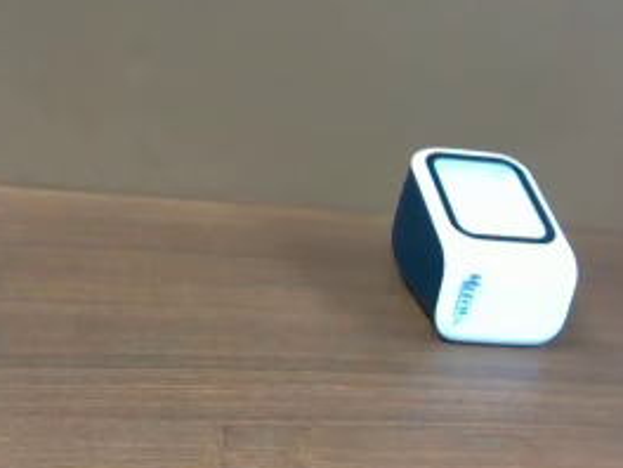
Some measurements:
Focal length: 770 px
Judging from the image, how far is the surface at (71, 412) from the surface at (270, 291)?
Between the surface at (71, 412) and the surface at (270, 291), the distance is 18.6 cm.
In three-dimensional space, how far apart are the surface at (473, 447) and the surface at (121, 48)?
A straight line from the surface at (473, 447) to the surface at (121, 48) would be 37.2 cm long.
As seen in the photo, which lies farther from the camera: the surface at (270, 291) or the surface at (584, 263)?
Of the two, the surface at (270, 291) and the surface at (584, 263), the farther is the surface at (584, 263).
